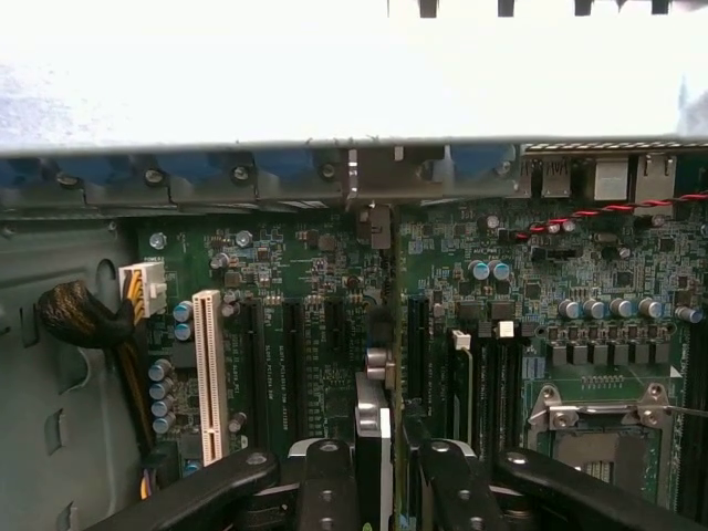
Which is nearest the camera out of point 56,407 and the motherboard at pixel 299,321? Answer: point 56,407
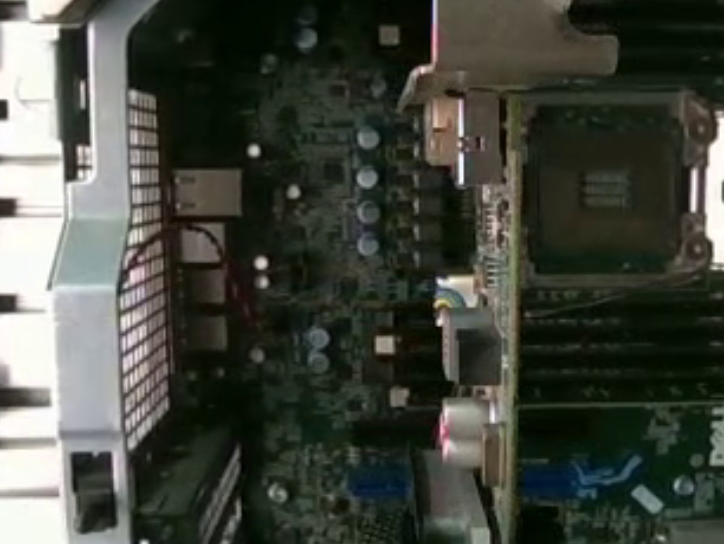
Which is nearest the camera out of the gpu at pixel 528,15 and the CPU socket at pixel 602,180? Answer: the gpu
